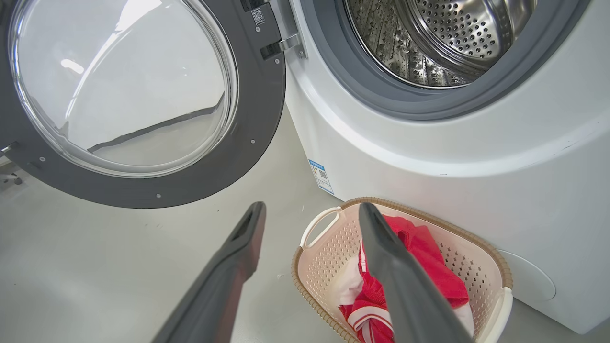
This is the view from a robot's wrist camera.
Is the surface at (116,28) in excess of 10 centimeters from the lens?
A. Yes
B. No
A
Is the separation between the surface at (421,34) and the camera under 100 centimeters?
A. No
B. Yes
B
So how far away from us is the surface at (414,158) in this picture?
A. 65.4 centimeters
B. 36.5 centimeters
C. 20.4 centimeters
B
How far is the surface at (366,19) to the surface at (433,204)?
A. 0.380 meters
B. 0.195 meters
A
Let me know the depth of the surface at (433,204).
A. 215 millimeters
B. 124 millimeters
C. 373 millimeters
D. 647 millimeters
C
